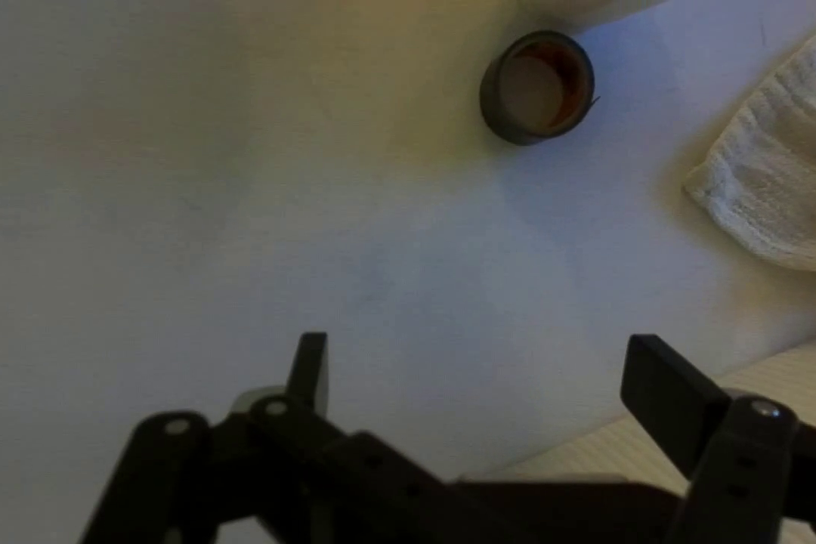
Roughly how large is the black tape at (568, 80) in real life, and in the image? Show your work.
Actual size ≈ 4.7 cm
Edges: (503, 52), (572, 128)
Apparent size = √((572 − 503)² + (128 − 52)²) = 103 px
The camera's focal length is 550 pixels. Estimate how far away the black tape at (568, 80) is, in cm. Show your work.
Distance = focal length × actual size / apparent size = 550 × 4.7 / 103 = 25.1 cm
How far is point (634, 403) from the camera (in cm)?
15.4
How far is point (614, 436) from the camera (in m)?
0.298
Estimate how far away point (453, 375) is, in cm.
29.3
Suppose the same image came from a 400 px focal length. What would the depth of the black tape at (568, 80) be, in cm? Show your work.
Distance = focal length × actual size / apparent size = 400 × 4.7 / 103 = 18.3 cm
